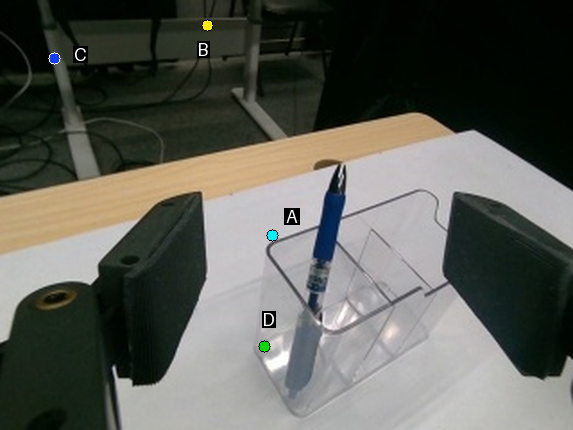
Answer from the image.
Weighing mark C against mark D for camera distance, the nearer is mark D.
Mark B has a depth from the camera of 1.506 meters.
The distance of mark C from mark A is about 1.355 meters.
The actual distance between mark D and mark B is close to 1.522 meters.
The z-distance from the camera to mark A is 0.356 meters.
